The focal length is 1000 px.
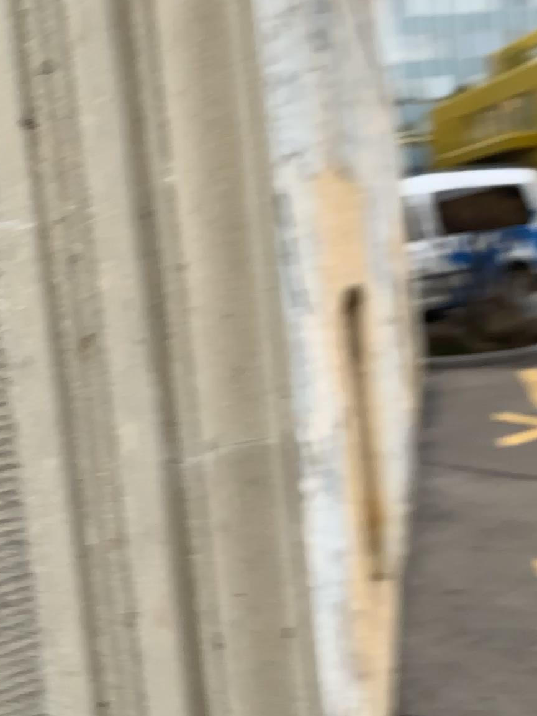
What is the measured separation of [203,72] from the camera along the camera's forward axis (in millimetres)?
514

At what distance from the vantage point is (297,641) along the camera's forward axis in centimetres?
54

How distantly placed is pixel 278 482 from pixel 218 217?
0.48 feet

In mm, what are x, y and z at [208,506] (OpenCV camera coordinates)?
(-31, 77, 520)

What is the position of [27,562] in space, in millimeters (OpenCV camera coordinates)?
(-92, 78, 381)

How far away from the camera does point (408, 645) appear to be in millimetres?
3312

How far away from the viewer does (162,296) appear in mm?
496

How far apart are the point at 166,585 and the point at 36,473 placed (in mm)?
122

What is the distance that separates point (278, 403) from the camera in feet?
1.76

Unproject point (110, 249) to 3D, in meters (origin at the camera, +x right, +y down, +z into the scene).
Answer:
(-0.07, -0.05, 0.45)

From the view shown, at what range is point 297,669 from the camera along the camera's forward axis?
21.7 inches

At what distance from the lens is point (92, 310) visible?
43 cm

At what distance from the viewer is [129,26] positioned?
1.56 ft

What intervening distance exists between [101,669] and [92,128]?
23 centimetres

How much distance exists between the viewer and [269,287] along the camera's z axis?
20.6 inches
